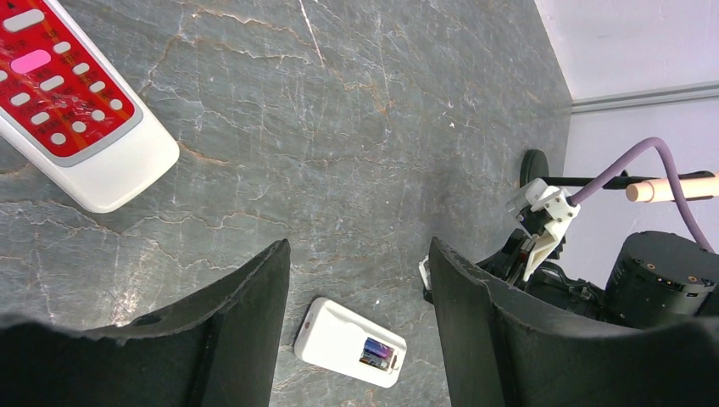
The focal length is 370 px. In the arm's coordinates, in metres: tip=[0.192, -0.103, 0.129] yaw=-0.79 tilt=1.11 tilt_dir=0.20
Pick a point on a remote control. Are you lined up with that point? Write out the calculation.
Remote control: pixel (78, 123)
Going straight down, the gripper lands at: (218, 231)
Error right in the picture ≈ -0.074 m
Error up in the picture ≈ 0.056 m
Picture right, in the arm's axes = (cos(yaw), sin(yaw)) = (cos(-0.79), sin(-0.79)) = (0.704, -0.710)
Picture up, in the arm's axes = (-sin(yaw), cos(yaw)) = (0.710, 0.704)
Move = error right · picture right + error up · picture up = -0.074 · (0.704, -0.710) + 0.056 · (0.710, 0.704) = (-0.012, 0.092) m
Goal = tip + move = (0.192, -0.103) + (-0.012, 0.092) = (0.180, -0.011) m
Length of the move = √((-0.012)² + 0.092²) = 0.093 m
Lined up (within 0.02 m)? 0.093 ≥ 0.02, so no
